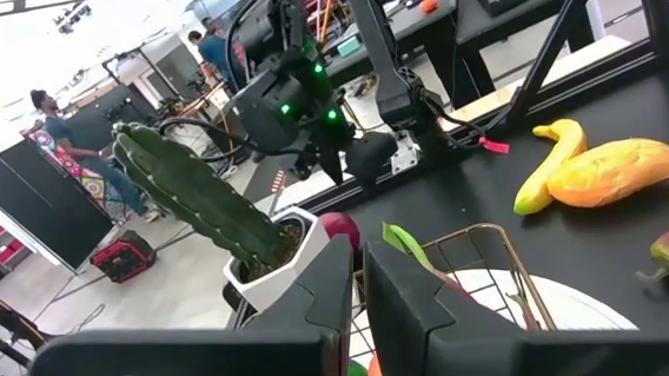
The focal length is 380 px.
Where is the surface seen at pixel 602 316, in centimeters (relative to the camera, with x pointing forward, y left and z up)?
(33.2, -22.9, -11.0)

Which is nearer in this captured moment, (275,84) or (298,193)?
(275,84)

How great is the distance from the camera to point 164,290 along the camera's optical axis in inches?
118.65

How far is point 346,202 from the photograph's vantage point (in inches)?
28.88

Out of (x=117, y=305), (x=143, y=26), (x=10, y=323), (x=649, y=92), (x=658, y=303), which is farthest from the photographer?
(x=143, y=26)

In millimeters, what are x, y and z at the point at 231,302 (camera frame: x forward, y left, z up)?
(665, 181, -200)

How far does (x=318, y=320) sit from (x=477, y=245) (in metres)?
0.455

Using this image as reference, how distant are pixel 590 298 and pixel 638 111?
30.5 cm

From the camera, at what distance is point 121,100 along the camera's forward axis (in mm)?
3816

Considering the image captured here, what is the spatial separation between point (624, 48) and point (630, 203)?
32.8 centimetres

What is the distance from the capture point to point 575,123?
51.1 cm

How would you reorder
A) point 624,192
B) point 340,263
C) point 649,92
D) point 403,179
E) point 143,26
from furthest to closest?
point 143,26 > point 403,179 > point 649,92 > point 624,192 > point 340,263

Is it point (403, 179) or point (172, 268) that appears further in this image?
point (172, 268)

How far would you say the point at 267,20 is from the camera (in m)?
0.433

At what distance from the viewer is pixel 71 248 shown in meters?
4.349

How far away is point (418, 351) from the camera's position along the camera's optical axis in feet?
0.204

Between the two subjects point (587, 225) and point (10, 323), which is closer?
point (587, 225)

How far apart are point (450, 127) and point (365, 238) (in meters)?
0.257

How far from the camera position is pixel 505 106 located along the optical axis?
0.632m

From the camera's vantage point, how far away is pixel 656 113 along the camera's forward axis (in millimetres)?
487

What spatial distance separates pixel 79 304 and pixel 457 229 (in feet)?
14.466

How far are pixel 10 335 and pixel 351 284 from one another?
3.814 meters

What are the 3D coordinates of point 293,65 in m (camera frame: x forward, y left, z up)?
(0.426, 0.046, 0.138)
